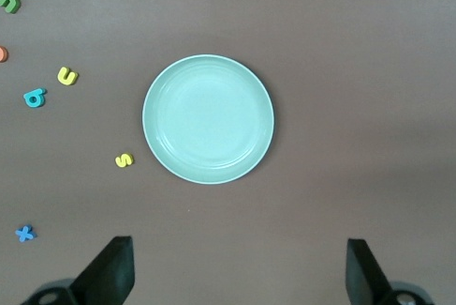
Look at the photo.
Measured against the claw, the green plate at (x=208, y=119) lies left.
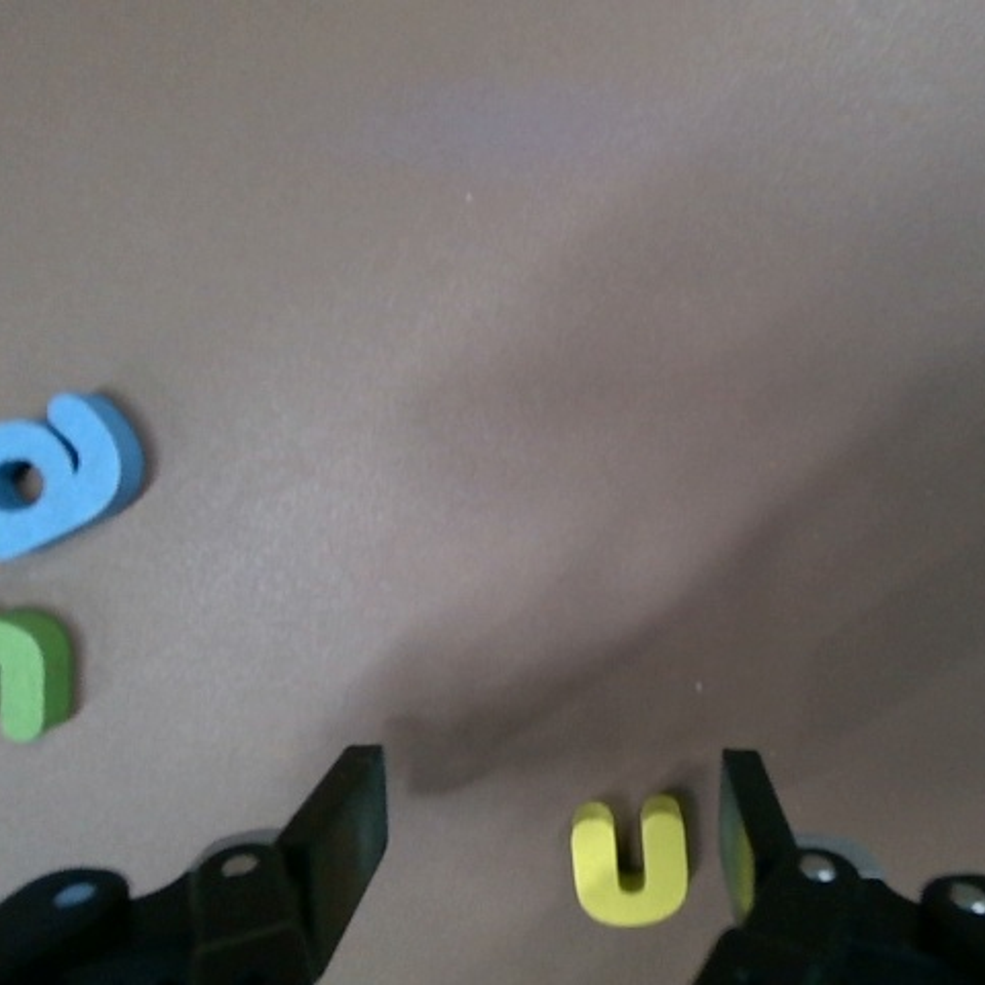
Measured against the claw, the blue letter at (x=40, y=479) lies left.
